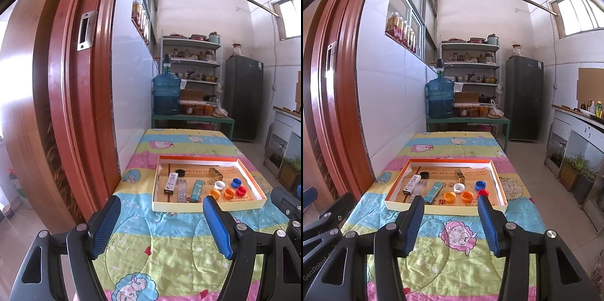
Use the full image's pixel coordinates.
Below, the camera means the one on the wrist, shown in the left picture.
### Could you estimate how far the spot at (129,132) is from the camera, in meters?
0.54 meters

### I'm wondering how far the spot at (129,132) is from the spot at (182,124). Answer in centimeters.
161 centimeters

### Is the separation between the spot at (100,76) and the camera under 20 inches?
yep

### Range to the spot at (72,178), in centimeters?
37 centimeters

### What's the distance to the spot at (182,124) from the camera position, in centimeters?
203 centimeters

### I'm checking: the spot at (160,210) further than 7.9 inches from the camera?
yep

